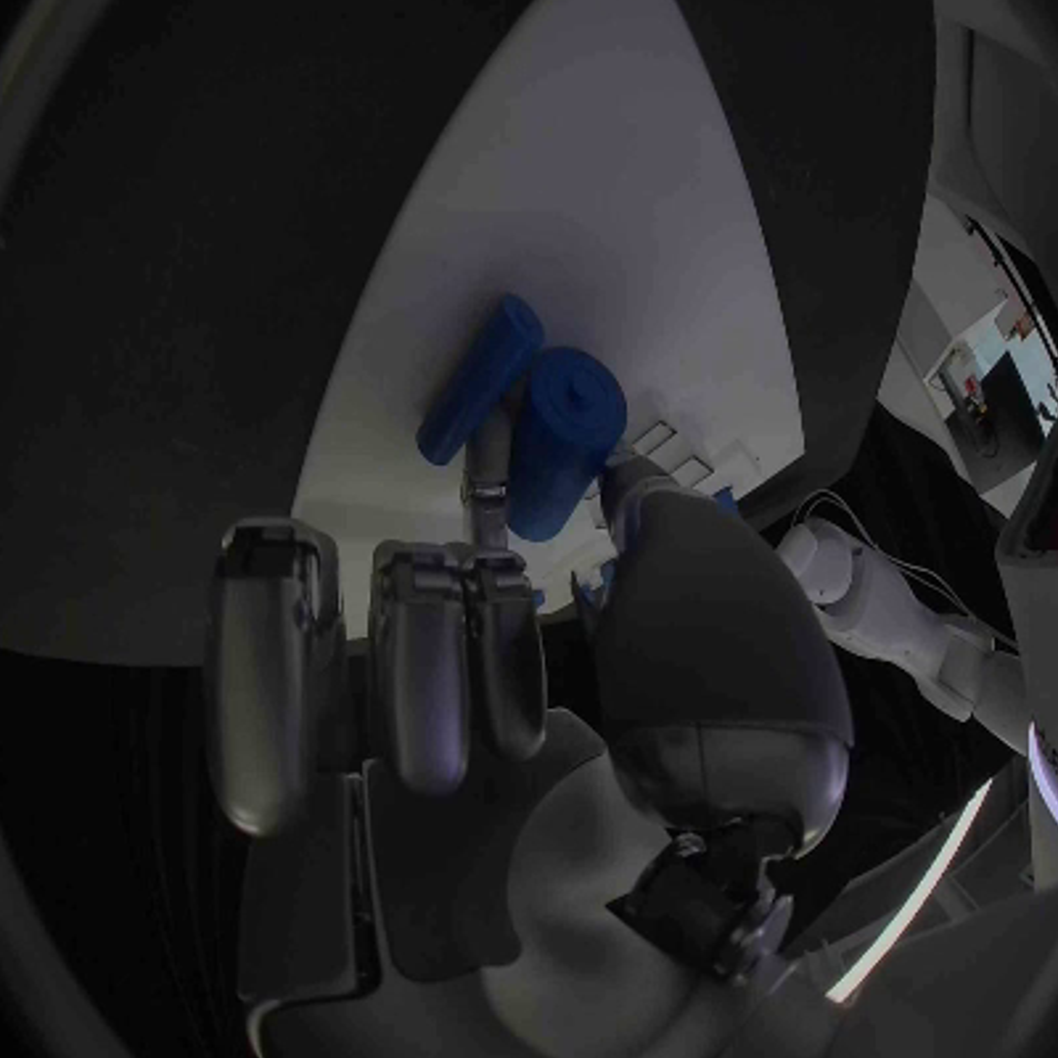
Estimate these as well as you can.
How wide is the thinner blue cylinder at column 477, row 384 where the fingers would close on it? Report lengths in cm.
1.5 centimeters

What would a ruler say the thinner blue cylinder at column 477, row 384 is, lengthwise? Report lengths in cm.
5.0 centimeters

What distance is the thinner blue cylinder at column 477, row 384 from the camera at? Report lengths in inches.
3.6 inches

